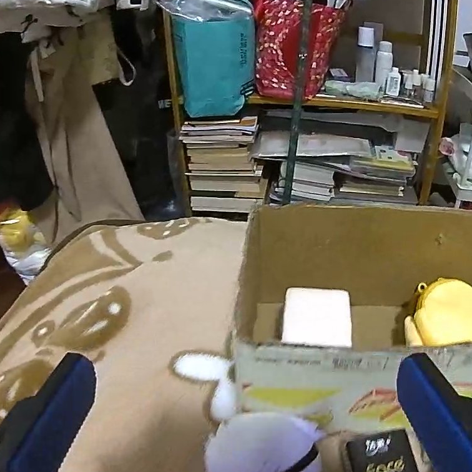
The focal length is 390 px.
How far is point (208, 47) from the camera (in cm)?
77.6
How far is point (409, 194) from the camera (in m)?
1.022
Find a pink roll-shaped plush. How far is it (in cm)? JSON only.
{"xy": [316, 316], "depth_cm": 27.8}
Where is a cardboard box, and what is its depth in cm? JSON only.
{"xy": [336, 387], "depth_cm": 21.1}
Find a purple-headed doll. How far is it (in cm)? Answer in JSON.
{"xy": [265, 466], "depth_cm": 19.5}
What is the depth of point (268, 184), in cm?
107.3
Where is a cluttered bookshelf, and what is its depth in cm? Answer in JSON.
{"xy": [309, 90], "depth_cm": 86.6}
